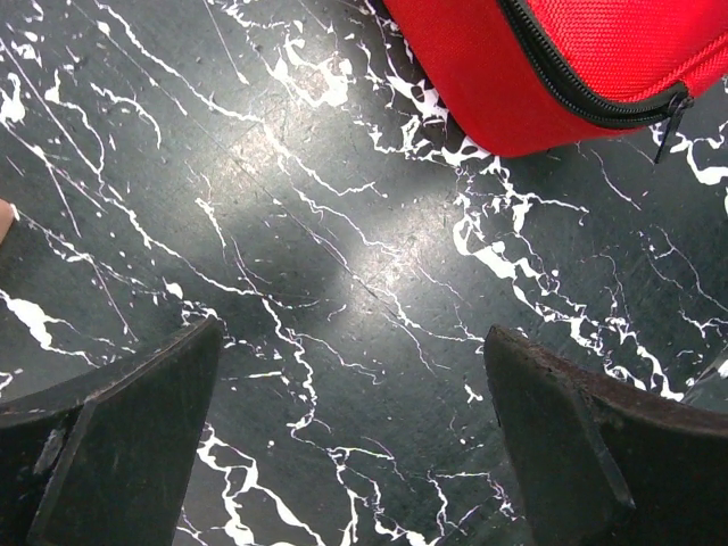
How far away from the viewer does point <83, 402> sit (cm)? about 8.0 centimetres
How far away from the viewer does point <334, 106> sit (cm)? about 23.4 centimetres
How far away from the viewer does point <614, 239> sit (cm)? about 28.3 centimetres
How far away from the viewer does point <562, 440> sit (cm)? about 9.2 centimetres
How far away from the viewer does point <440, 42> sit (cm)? about 20.7 centimetres
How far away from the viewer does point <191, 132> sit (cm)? about 22.1 centimetres
